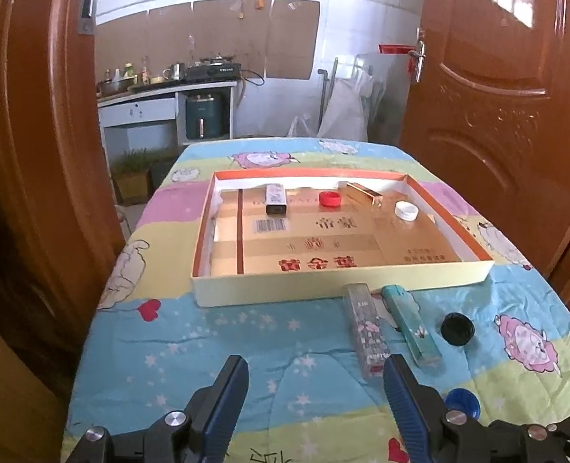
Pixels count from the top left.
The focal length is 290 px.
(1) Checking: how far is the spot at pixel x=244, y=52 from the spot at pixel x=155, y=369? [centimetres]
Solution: about 217.3 centimetres
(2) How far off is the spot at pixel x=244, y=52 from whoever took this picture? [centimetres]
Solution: about 182.2 centimetres
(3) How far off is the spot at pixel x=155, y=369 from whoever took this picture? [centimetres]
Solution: about 17.9 centimetres
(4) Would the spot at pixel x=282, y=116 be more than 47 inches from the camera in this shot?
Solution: yes
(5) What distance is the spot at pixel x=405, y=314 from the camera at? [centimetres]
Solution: about 21.9 centimetres
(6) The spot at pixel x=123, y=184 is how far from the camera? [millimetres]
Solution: about 1728 millimetres
